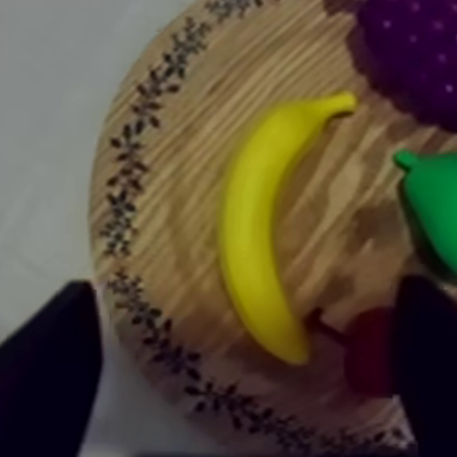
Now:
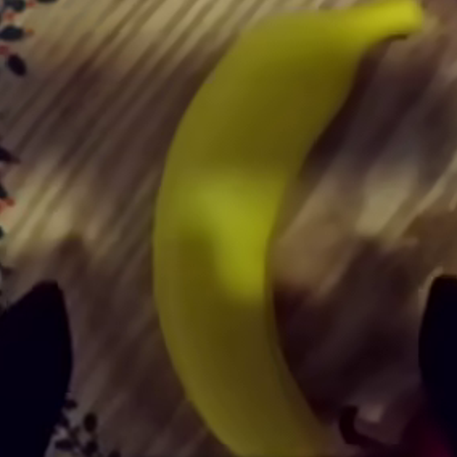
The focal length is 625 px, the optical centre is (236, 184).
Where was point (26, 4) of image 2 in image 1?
[162, 92]
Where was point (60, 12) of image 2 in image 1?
[179, 97]
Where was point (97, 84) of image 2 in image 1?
[195, 135]
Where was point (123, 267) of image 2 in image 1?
[199, 230]
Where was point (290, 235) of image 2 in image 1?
[289, 218]
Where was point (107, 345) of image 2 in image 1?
[185, 274]
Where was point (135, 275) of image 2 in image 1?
[205, 235]
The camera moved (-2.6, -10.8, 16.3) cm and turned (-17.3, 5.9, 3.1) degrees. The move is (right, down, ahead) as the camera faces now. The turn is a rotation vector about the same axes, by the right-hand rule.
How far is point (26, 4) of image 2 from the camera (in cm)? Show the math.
In image 1: (162, 92)
Lens distortion: too large to triangulate
Depth by eye ≈ 17.6 cm
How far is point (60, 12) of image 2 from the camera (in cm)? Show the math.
In image 1: (179, 97)
Lens distortion: too large to triangulate
Depth by eye ≈ 17.8 cm
